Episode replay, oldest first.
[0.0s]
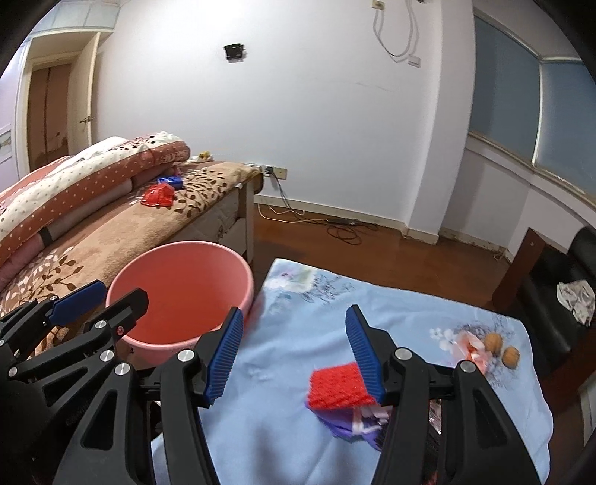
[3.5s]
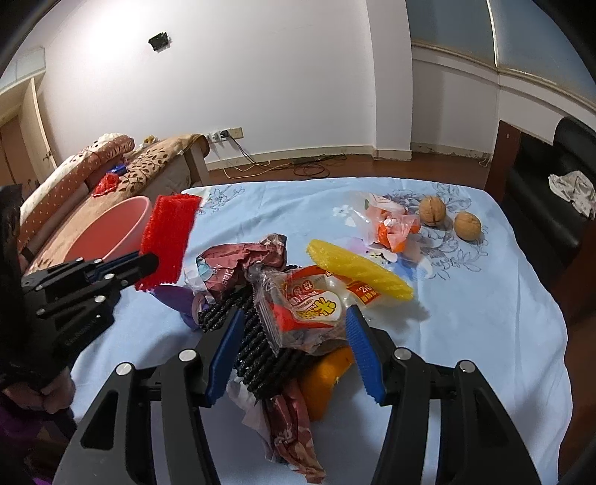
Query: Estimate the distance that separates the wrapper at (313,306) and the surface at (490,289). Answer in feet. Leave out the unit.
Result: 0.6
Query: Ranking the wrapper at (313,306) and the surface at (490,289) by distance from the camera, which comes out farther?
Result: surface at (490,289)
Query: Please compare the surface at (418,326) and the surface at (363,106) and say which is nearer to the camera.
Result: surface at (418,326)
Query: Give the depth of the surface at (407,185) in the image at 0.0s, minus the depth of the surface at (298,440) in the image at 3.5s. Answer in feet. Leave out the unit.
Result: 4.7
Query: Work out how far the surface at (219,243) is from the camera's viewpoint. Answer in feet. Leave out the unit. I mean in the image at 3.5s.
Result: 0.9
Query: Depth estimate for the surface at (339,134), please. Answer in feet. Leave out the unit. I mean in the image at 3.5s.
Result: 5.0
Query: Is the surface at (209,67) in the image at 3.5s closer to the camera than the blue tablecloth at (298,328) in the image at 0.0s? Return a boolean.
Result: False
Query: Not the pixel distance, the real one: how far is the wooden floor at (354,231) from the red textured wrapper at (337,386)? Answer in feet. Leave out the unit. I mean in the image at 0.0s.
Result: 4.9
